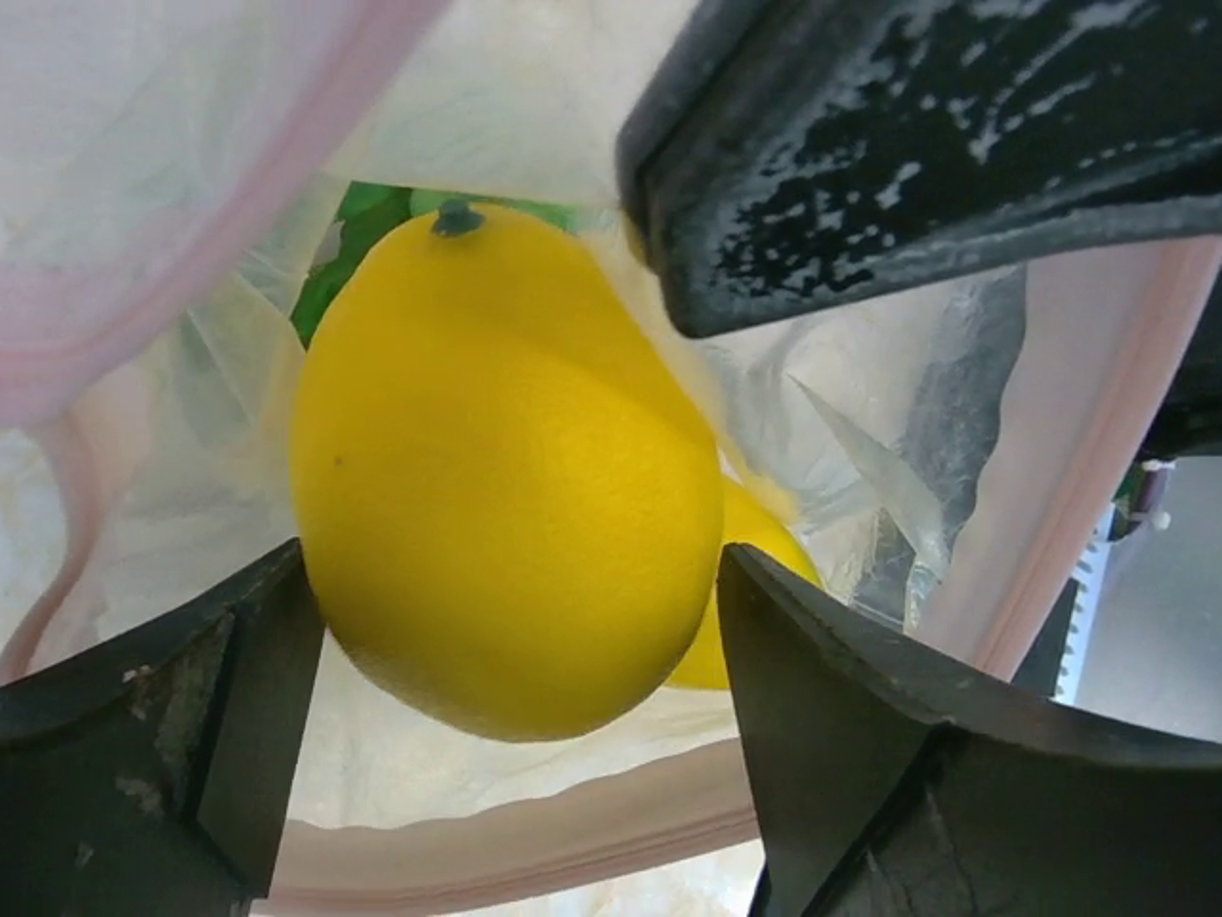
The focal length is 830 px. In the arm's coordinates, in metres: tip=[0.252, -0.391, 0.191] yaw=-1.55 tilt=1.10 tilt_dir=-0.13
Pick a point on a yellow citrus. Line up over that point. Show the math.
Yellow citrus: pixel (505, 459)
Going straight down, the gripper lands at: (515, 565)
Offset right in the image ≈ -0.014 m
Offset up in the image ≈ 0.009 m
Image right, in the arm's axes = (cos(yaw), sin(yaw)) = (cos(-1.55), sin(-1.55)) = (0.021, -1.000)
Image up, in the arm's axes = (-sin(yaw), cos(yaw)) = (1.000, 0.021)
Move = offset right · image right + offset up · image up = -0.014 · (0.021, -1.000) + 0.009 · (1.000, 0.021) = (0.009, 0.014) m
New position = tip + move = (0.252, -0.391) + (0.009, 0.014) = (0.261, -0.377) m
Distance to move = √(0.009² + 0.014²) = 0.017 m
Lined up before moving (within 0.02 m)? 0.017 < 0.02, so yes
